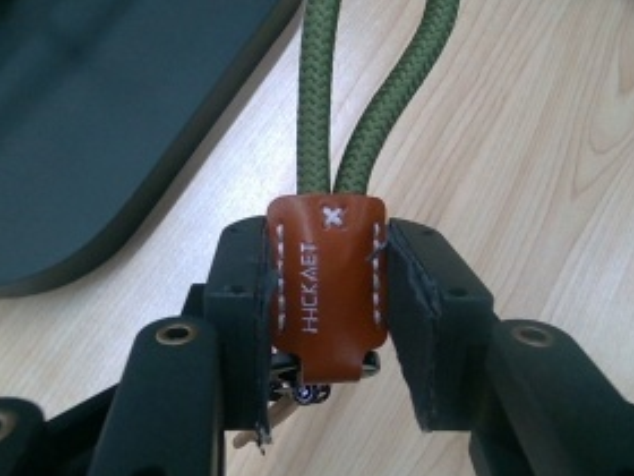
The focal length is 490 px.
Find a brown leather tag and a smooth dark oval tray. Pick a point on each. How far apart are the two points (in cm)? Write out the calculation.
Brown leather tag: pixel (324, 227), depth: about 9.0 cm
Smooth dark oval tray: pixel (19, 109), depth: about 25.9 cm
Gap across the image: about 17.0 cm
Depth gap = 25.9 - 9.0 = 16.9 cm
Straight-line distance = sqrt(gap across the image^2 + depth gap^2) = sqrt(17.0^2 + 16.9^2) = 24.0 cm
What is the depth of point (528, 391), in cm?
6.4
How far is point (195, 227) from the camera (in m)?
0.249
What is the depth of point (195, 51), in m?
0.270
